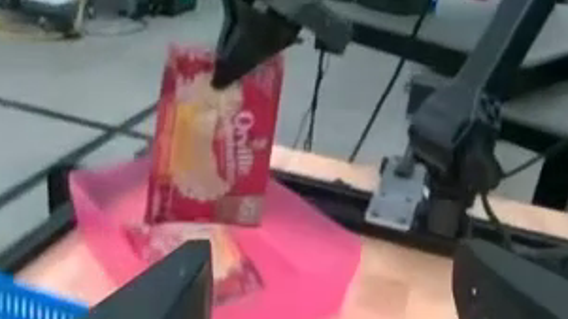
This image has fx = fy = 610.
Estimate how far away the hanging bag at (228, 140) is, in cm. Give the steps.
Physical size ≈ 9.7 cm
Edge pixels: (154, 132), (273, 145)
Size in pixels = √((273 − 154)² + (145 − 132)²) = 120 px
Depth = focal length × physical size / size in pixels = 610 × 9.7 / 120 = 49.3 cm
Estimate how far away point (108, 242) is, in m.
0.545
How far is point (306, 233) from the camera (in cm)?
59.3
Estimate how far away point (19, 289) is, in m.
0.458
